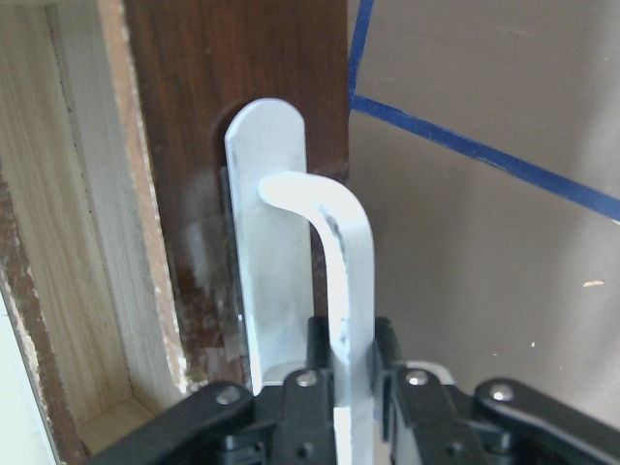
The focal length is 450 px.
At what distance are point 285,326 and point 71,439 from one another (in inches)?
6.45

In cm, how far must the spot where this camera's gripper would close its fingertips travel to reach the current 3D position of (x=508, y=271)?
14.2

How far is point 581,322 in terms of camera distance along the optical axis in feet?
0.795

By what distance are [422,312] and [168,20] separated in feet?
0.823

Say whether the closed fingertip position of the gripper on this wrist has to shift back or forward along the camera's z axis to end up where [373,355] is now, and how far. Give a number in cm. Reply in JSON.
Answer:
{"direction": "back", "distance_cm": 2.2}

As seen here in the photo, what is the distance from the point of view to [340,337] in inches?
5.13

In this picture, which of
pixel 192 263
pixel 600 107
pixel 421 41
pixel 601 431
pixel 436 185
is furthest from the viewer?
pixel 436 185

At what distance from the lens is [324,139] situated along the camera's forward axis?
6.43 inches

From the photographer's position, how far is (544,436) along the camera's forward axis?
0.091 metres

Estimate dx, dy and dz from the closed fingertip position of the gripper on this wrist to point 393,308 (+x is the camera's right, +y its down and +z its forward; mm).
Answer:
(43, 17, 168)

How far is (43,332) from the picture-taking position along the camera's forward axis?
216mm

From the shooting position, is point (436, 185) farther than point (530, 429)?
Yes

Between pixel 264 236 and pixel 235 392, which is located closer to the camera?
pixel 235 392

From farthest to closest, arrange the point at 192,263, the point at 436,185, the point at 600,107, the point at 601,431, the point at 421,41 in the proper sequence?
the point at 436,185
the point at 421,41
the point at 600,107
the point at 192,263
the point at 601,431

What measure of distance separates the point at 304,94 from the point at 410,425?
0.107m

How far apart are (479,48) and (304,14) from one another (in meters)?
0.129

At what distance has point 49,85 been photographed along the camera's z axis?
0.303 metres

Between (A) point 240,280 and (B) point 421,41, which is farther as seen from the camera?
(B) point 421,41

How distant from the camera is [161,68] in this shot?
114 millimetres

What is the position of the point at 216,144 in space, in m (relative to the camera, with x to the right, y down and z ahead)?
(-0.029, -0.025, 0.130)

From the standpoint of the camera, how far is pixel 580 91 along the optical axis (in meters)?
0.210

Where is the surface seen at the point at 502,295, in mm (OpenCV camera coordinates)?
(109, 39, 268)

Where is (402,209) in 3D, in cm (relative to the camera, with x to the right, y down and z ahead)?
(5.5, -1.4, 29.6)

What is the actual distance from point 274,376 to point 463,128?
17.2 cm

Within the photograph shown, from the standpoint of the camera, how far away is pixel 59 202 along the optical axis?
32.5cm

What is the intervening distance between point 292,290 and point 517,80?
16.1 centimetres

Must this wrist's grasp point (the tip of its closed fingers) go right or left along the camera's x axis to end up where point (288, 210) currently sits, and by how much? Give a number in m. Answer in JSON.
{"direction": "left", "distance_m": 0.021}
